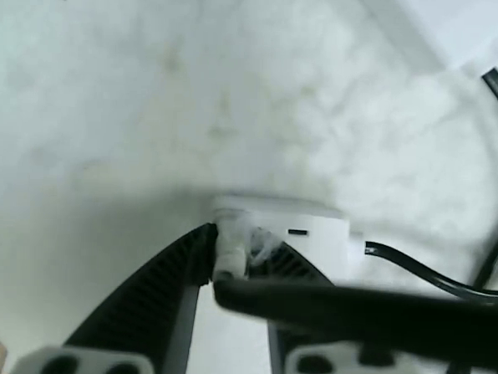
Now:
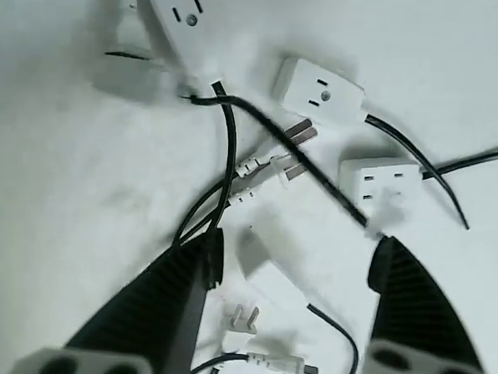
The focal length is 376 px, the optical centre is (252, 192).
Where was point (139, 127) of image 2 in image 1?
[383, 153]
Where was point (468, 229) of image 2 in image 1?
out of view
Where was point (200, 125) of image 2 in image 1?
[476, 122]
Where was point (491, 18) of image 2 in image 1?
out of view
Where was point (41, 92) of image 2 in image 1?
[238, 142]
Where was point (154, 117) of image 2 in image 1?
[401, 131]
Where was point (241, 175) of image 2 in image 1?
out of view
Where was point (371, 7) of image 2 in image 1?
out of view
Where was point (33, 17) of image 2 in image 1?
[207, 36]
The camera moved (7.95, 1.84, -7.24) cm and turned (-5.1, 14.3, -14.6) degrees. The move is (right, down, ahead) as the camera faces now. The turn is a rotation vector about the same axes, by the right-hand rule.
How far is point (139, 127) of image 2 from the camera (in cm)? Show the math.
In image 1: (383, 153)
Lens distortion: small
With the camera's turn undone = (383, 153) rotated by (5.1, -14.3, 14.6) degrees = (295, 143)
Shift in x = 295 - 139 = 156 px
Pixels from centre = 295 - 252 = 43 px
Depth = (focal length × move right - pixels from centre × move ahead) / shift = (376 × 7.95 - 43 × (-7.24)) / 156 = (2989.2 - (-311.32)) / 156 = 3300.52 / 156 = 21.2 cm
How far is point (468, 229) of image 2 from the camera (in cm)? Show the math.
In image 1: out of view, so can't triangulate
Depth by eye ≈ 28.4 cm
